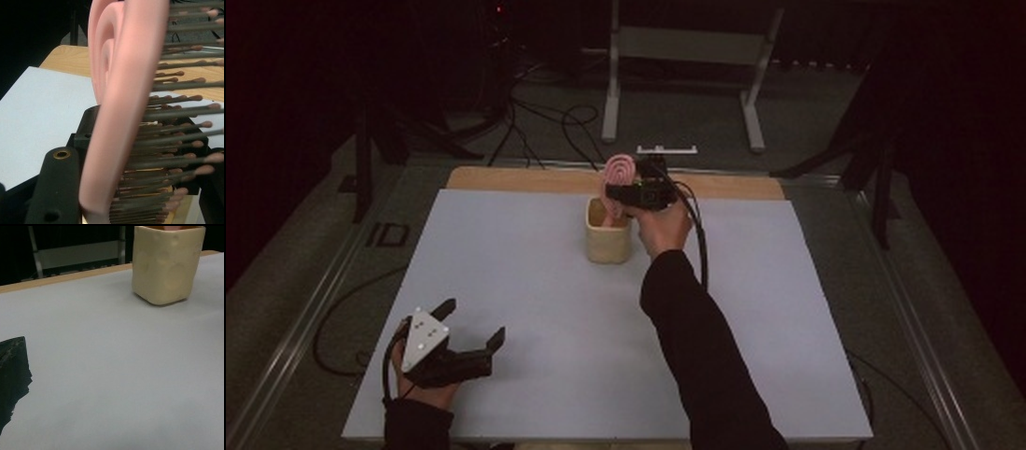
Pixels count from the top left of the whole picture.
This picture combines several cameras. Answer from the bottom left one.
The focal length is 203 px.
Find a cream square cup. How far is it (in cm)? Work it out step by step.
Position in the image: (167, 265)
Edges: (132, 264), (197, 266)
Apparent size = √((197 − 132)² + (266 − 264)²) = 65 px
True size ≈ 10.0 cm
Distance from the camera = focal length × true size ÷ apparent size = 203 × 10.0 ÷ 65 = 31.2 cm
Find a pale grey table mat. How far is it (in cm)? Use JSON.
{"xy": [98, 347], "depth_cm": 24.9}
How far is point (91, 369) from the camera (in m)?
0.220
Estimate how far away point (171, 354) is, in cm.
23.8
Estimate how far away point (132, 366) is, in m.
0.223
